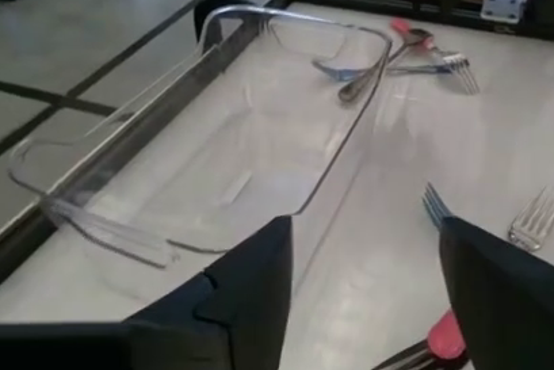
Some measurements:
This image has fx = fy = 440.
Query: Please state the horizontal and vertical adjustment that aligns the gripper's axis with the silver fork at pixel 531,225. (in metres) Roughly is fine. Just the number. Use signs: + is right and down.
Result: (0.16, 0.12)
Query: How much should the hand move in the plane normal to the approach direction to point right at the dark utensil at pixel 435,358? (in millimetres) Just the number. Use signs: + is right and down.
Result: (59, 157)
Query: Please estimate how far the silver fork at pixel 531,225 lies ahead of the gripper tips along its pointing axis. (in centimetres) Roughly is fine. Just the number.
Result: 24
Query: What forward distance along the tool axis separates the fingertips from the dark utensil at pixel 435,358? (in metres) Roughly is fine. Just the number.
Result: 0.12
